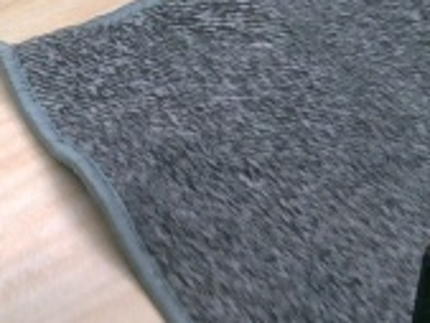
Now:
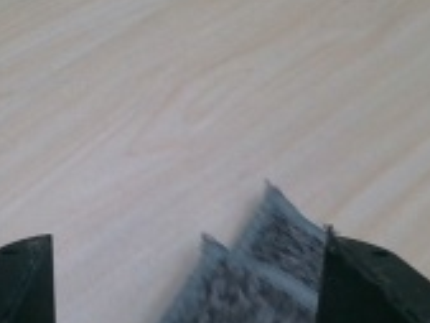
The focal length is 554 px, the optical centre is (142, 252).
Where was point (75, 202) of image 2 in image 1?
out of view
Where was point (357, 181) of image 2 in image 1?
out of view
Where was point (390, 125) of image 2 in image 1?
out of view
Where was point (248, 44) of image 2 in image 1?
out of view
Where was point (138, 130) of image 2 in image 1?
out of view
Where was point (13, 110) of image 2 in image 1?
out of view
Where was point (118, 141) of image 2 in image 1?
out of view
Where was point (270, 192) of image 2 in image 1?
out of view
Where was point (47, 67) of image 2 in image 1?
out of view
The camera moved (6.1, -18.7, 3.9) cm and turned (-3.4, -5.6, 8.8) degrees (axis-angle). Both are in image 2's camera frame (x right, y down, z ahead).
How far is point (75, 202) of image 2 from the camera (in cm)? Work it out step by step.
Same point in image 1: out of view, so can't triangulate
Depth ≈ 19.8 cm
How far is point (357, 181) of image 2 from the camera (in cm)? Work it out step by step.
Same point in image 1: out of view, so can't triangulate
Depth ≈ 20.1 cm
